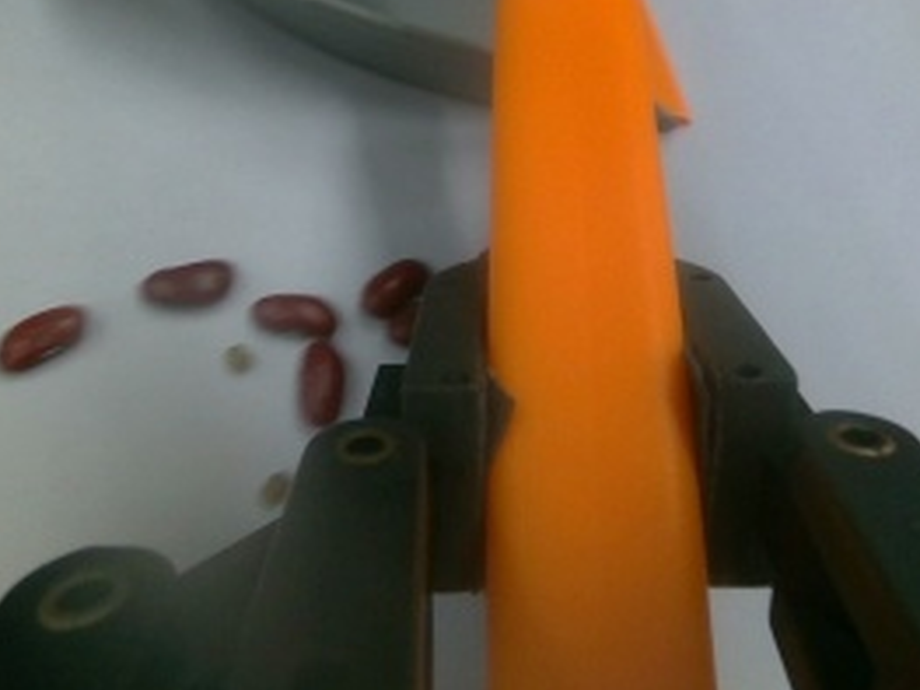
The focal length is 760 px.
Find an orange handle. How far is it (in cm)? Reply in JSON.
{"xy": [599, 614], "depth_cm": 6.9}
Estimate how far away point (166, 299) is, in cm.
14.1
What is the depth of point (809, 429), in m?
0.071
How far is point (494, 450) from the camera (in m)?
0.079
